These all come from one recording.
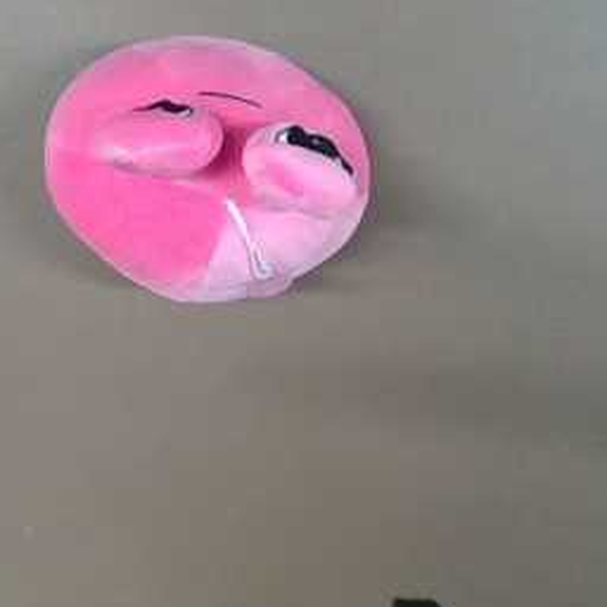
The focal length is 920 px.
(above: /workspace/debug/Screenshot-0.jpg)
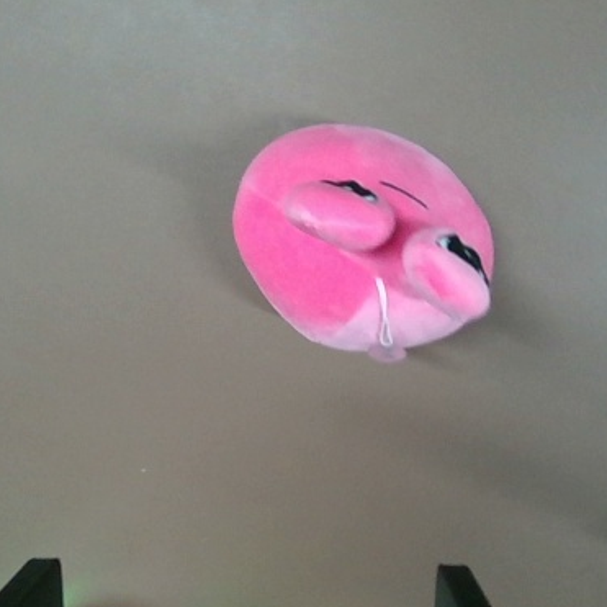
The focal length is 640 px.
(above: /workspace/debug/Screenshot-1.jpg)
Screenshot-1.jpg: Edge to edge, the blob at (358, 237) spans 15.2 centimeters.
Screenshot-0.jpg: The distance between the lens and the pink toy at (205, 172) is 45.7 centimeters.
